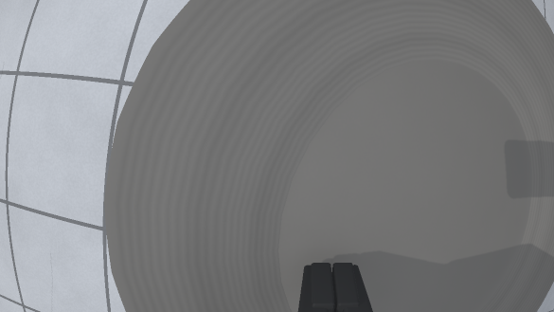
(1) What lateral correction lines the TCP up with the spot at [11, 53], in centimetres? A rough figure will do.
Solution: Roughly 12 cm to the left.
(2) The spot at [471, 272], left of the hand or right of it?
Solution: right
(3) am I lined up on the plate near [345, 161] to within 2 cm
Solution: No.
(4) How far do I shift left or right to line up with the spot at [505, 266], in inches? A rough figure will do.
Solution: Maybe 4 in to the right.
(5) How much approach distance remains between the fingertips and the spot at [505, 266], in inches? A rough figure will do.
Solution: Still 1 in.
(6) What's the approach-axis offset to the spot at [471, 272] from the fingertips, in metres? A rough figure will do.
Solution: 0.02 m forward.
